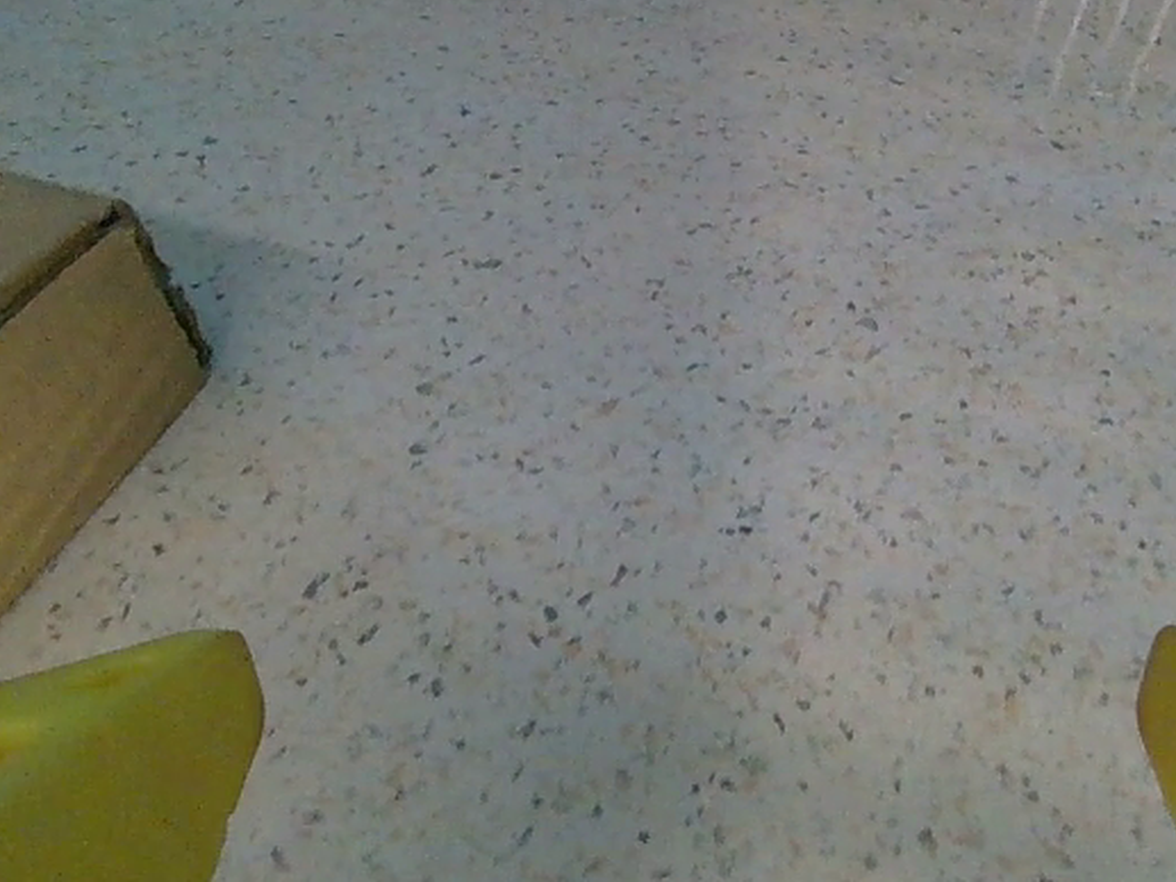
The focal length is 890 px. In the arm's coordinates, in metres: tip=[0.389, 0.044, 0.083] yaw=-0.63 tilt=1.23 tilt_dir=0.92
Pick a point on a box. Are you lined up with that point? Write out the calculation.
Box: at (80, 358)
Where the gripper would land, going straight down: (676, 864)
Error right in the picture ≈ -0.119 m
Error up in the picture ≈ 0.079 m
Picture right, in the arm's axes = (cos(yaw), sin(yaw)) = (cos(-0.63), sin(-0.63)) = (0.808, -0.589)
Picture up, in the arm's axes = (-sin(yaw), cos(yaw)) = (0.589, 0.808)
Move = error right · picture right + error up · picture up = -0.119 · (0.808, -0.589) + 0.079 · (0.589, 0.808) = (-0.050, 0.134) m
Target = tip + move = (0.389, 0.044) + (-0.050, 0.134) = (0.339, 0.178) m
Distance to move = √((-0.050)² + 0.134²) = 0.143 m
Lined up (within 0.02 m)? 0.143 ≥ 0.02, so no
